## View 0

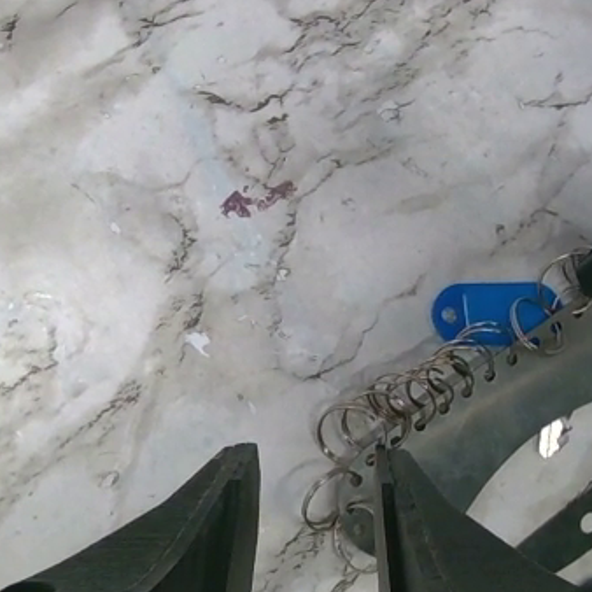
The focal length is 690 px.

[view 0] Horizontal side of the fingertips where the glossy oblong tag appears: right
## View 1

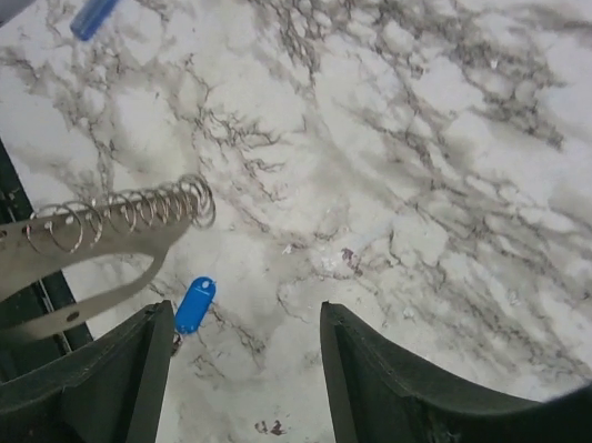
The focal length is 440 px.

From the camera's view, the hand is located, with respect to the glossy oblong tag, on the right.
